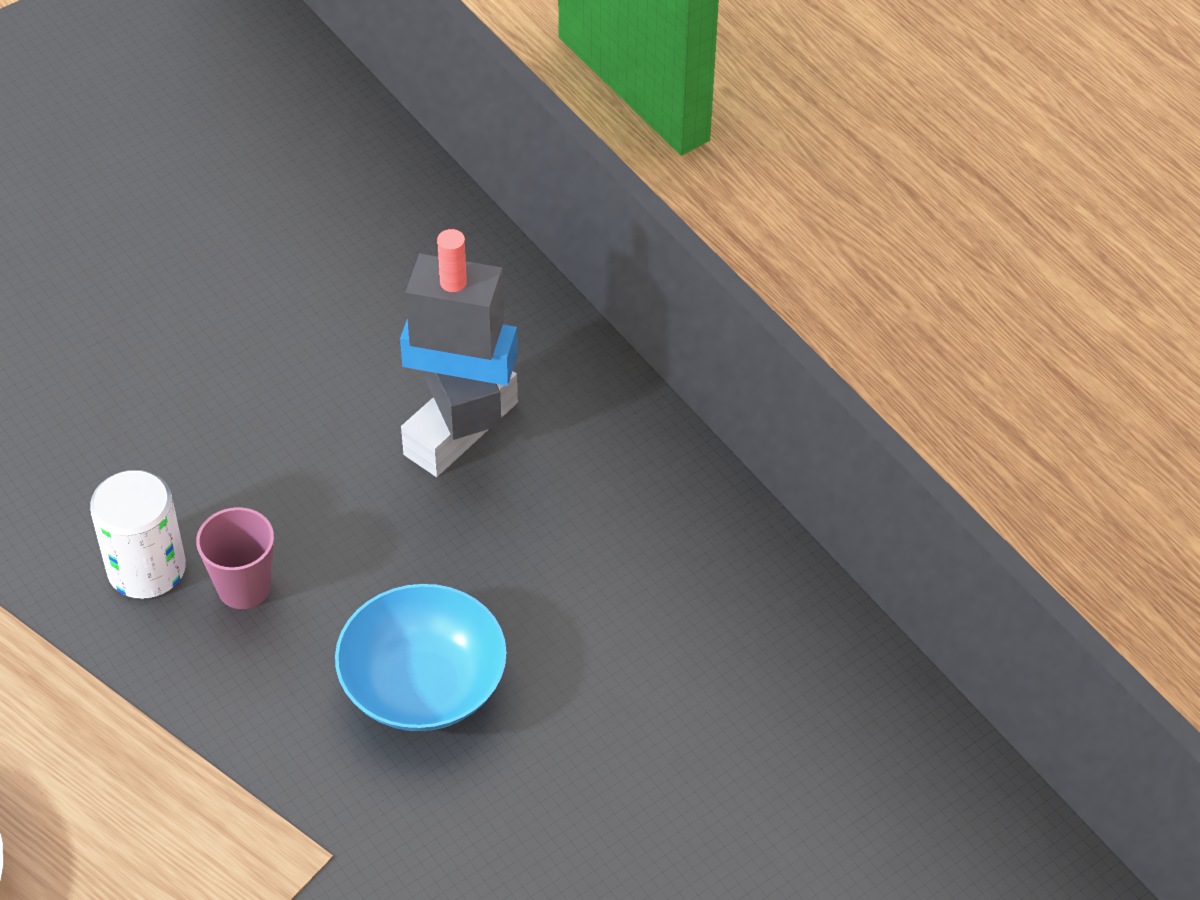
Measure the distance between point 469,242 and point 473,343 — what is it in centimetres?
31.9

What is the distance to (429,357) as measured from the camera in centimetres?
233.4

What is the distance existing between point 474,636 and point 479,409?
22.7 centimetres

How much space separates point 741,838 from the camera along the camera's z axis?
2.156 metres

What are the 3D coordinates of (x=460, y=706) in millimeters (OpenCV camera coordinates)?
(-126, 232, 2226)

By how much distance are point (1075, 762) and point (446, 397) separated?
675 millimetres

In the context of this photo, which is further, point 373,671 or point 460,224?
point 460,224

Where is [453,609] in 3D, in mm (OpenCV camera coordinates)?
(-135, 147, 2265)

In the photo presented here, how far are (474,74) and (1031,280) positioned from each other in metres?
1.435

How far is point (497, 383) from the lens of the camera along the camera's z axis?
2342mm

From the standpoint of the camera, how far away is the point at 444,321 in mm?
2276

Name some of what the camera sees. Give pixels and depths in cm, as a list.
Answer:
- can (138, 534): 222.3 cm
- cylinder (452, 260): 222.3 cm

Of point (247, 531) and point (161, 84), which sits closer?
point (247, 531)

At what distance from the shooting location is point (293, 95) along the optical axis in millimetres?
2720

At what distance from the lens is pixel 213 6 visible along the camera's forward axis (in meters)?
2.807

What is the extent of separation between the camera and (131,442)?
2420 mm

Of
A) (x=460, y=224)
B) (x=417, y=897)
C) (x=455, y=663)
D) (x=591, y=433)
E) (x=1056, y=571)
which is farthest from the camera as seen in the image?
(x=1056, y=571)

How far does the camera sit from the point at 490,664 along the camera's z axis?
2.236 meters
